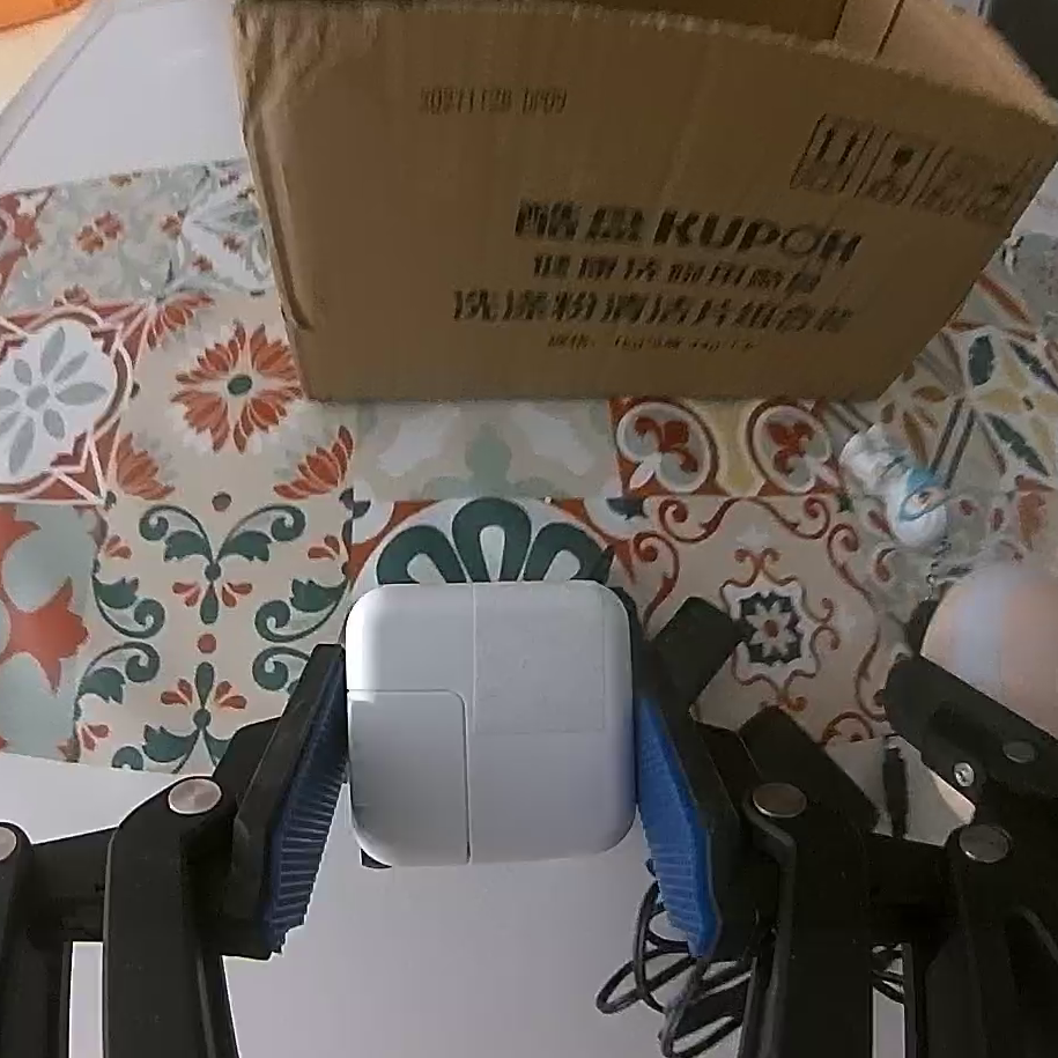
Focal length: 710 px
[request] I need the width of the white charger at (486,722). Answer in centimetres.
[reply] Somewhere near 4.1 cm.
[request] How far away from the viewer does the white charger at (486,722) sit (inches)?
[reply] Estimated at 3.8 in.
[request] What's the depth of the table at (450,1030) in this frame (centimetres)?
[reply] Depth: 15.7 cm.
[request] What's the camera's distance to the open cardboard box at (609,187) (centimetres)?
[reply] About 16.3 cm.
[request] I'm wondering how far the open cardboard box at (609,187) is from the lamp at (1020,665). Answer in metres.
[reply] Approximately 0.151 m.
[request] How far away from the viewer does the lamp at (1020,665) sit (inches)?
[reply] The lamp at (1020,665) sits about 4.9 in away.
